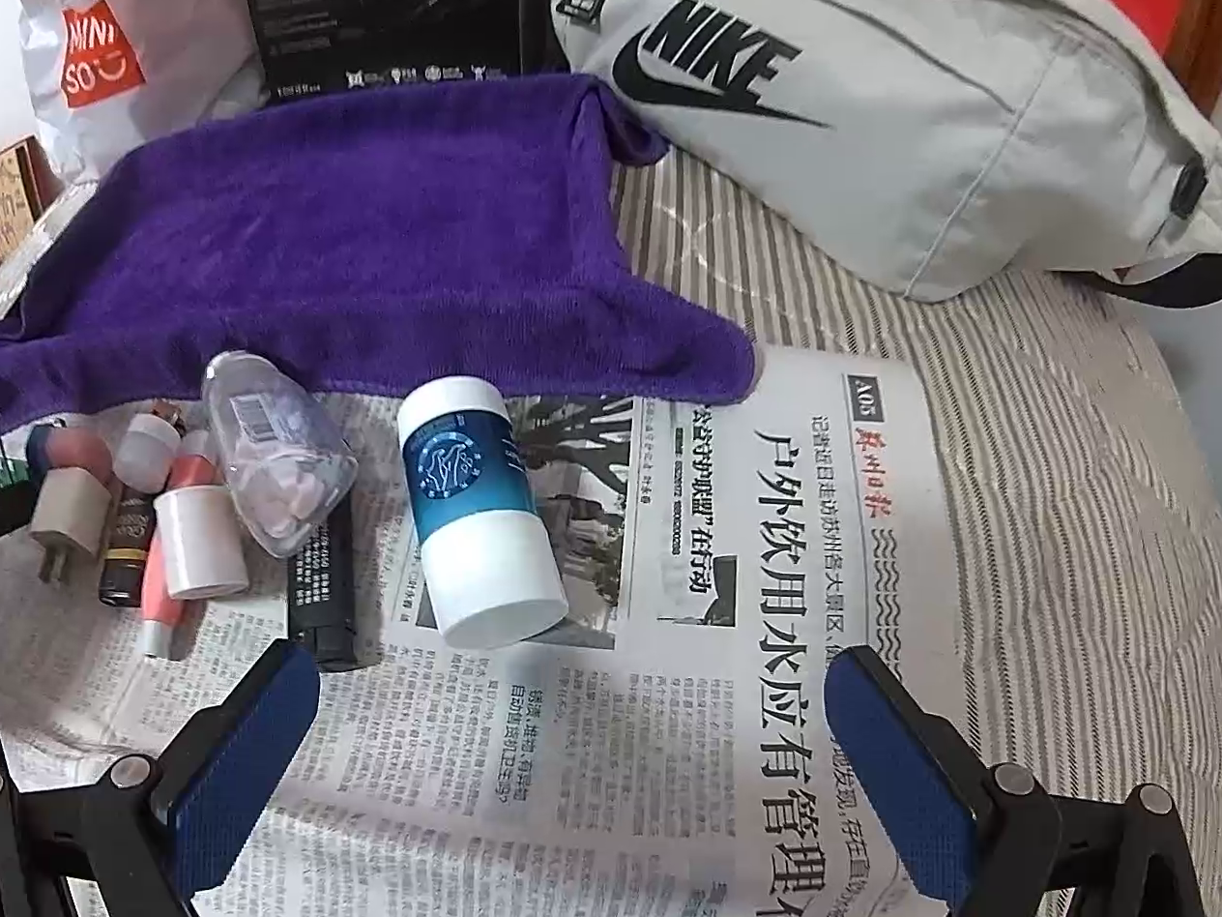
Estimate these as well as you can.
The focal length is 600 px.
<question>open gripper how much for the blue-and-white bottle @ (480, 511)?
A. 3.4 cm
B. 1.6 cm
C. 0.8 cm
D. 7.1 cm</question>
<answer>A. 3.4 cm</answer>
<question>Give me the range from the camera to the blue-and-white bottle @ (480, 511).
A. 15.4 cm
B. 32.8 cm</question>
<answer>A. 15.4 cm</answer>
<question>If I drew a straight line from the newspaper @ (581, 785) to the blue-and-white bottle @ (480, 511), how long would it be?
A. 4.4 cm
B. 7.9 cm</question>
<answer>B. 7.9 cm</answer>
